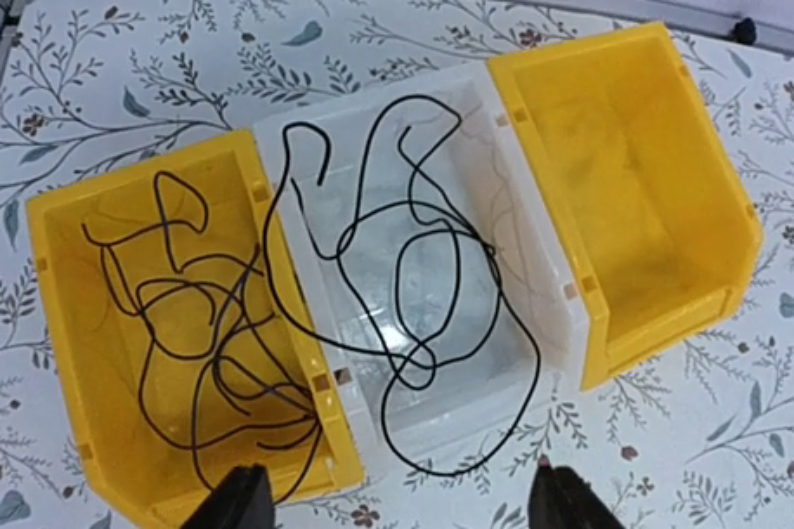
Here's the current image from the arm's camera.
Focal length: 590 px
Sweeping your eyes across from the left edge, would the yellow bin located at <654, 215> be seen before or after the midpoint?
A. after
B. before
A.
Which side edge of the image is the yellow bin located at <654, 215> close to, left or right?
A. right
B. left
A.
